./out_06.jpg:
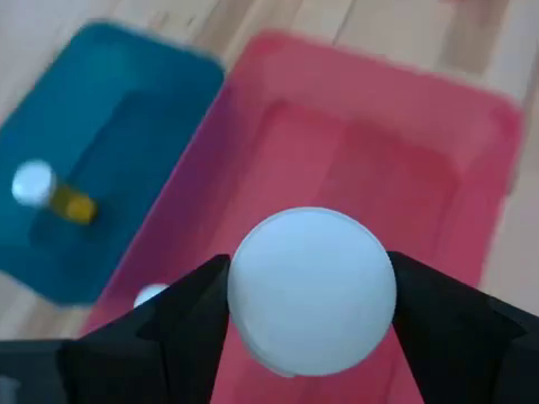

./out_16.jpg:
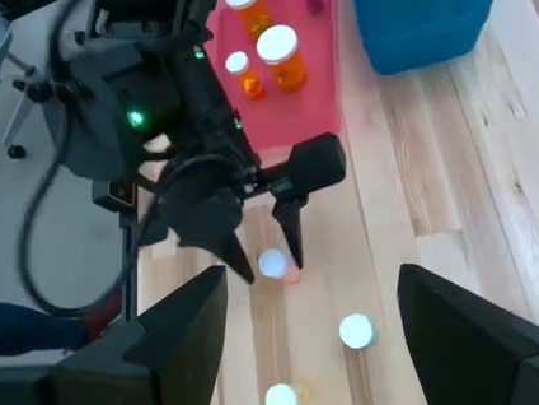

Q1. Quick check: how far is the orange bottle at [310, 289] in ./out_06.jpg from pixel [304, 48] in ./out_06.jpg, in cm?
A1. 21.9 cm.

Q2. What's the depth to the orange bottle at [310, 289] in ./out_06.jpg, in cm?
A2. 9.4 cm.

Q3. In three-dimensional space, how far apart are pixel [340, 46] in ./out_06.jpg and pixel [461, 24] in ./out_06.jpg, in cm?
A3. 11.3 cm.

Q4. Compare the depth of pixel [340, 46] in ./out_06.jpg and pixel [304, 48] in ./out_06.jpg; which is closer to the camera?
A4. Pixel [304, 48] in ./out_06.jpg.

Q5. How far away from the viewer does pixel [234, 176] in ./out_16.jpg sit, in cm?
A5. 28.6 cm.

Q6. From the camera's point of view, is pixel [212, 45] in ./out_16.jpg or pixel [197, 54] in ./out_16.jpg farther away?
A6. Pixel [212, 45] in ./out_16.jpg.

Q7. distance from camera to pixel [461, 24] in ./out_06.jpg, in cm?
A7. 33.1 cm.

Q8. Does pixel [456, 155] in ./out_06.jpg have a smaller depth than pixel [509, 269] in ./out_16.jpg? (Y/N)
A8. Y.

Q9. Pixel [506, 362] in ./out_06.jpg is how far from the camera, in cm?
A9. 5.6 cm.

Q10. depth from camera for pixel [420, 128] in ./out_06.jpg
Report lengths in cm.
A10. 28.4 cm.

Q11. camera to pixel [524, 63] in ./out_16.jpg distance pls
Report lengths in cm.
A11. 42.7 cm.

